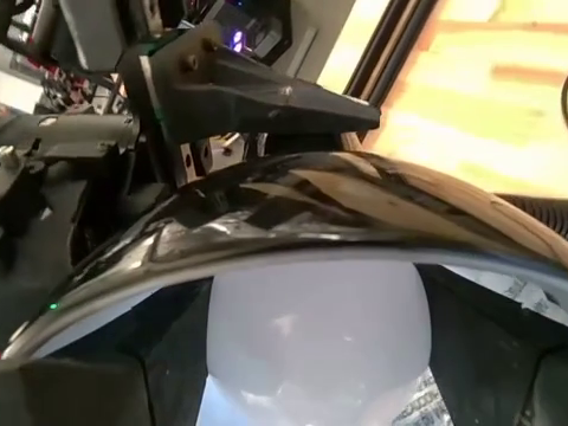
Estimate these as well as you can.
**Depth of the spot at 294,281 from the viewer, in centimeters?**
9 cm

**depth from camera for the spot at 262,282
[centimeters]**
9 cm

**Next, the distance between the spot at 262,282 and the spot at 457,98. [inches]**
16 in

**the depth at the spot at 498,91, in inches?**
15 in

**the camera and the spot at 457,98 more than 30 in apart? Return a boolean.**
False

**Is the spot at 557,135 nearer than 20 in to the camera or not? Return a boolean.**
True

